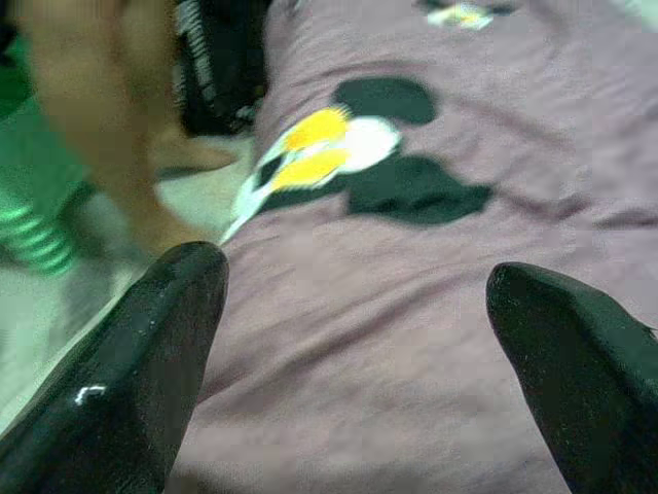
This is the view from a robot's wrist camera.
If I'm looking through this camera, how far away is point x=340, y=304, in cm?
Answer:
approx. 19.0 cm
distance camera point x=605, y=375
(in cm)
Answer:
approx. 6.1 cm
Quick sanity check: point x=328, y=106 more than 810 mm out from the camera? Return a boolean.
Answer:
false
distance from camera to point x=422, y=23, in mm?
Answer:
approx. 547 mm
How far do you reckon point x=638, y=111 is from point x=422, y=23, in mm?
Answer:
approx. 301 mm
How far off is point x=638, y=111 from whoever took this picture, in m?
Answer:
approx. 0.350 m
